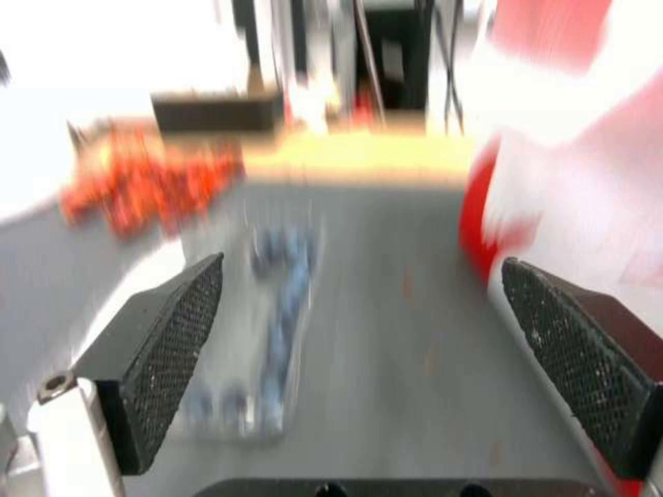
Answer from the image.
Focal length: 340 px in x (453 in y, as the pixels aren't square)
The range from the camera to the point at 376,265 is 35.5 centimeters.
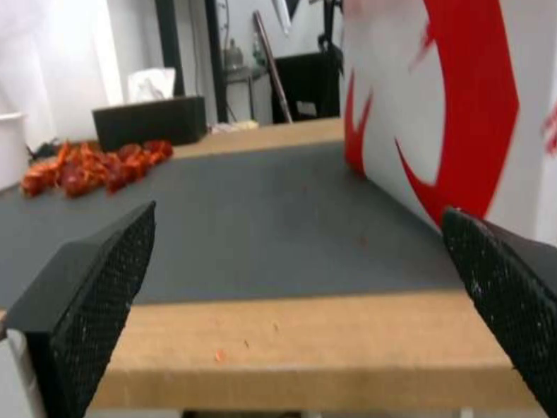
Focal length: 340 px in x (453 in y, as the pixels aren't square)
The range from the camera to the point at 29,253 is 35.1 centimeters.
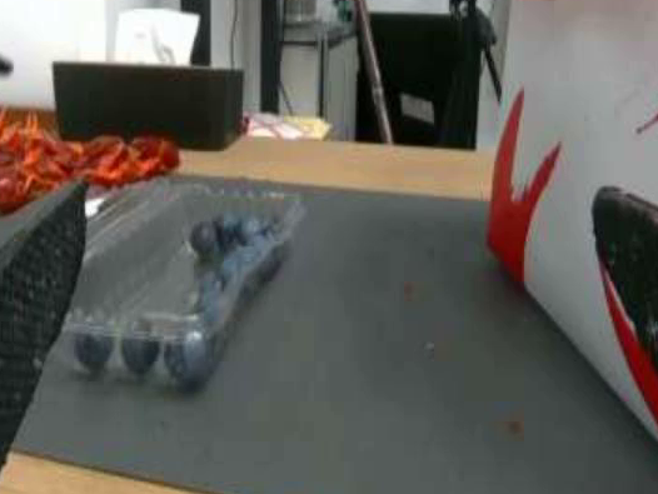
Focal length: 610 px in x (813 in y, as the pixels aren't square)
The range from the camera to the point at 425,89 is 268.3 centimeters.
